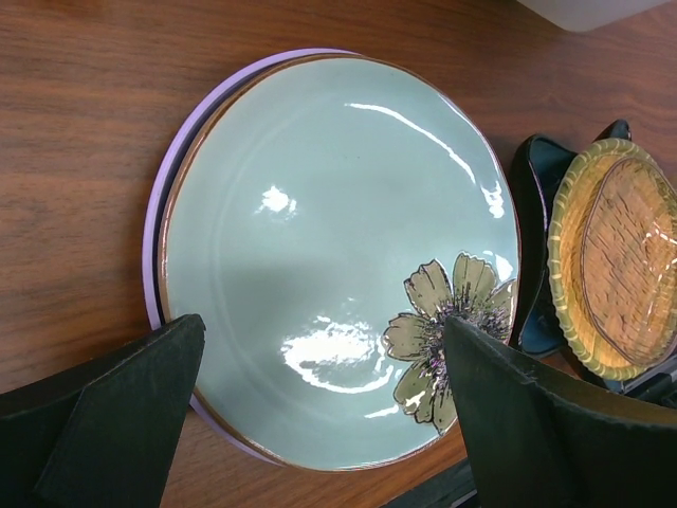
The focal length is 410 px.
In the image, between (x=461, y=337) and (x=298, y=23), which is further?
(x=298, y=23)

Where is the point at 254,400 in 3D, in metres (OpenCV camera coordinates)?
(-0.038, 0.060, 0.173)

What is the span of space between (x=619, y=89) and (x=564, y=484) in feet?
1.52

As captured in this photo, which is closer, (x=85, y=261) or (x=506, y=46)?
(x=85, y=261)

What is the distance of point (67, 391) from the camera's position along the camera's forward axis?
8.0cm

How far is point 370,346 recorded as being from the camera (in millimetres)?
211

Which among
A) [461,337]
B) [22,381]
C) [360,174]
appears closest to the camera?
[461,337]

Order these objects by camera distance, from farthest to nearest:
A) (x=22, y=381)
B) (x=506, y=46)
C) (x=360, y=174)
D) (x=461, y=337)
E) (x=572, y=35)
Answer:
1. (x=572, y=35)
2. (x=506, y=46)
3. (x=360, y=174)
4. (x=22, y=381)
5. (x=461, y=337)

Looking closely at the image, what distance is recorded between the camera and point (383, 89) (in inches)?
8.11

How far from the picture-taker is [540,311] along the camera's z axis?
0.27 meters

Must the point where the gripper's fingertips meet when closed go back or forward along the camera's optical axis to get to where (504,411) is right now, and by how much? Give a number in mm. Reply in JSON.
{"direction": "back", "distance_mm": 54}

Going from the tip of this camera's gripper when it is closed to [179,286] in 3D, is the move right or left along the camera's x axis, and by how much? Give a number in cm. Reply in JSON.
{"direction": "left", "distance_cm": 5.3}

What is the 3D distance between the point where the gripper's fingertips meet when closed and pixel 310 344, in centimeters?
5.0

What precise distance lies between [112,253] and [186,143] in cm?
5.5

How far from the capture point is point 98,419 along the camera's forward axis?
0.08 metres

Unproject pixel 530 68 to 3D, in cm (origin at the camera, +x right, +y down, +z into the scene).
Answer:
(14.7, -15.0, 32.5)

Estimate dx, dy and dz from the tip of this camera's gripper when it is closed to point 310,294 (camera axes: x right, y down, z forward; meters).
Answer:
(-0.008, -0.007, 0.049)

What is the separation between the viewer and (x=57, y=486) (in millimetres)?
72

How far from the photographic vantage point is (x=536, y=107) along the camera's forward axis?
12.96 inches

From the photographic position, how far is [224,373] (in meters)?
0.17

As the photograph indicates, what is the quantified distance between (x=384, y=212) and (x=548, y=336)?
14.5cm

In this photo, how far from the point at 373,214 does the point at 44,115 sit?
14.7 cm

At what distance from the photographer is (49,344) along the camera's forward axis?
0.506ft

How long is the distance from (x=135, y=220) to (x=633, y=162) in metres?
0.34

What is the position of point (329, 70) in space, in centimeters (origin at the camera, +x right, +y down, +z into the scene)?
(-0.7, -8.6, 18.8)

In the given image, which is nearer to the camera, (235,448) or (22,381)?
(22,381)

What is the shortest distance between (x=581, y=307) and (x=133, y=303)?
0.27 meters
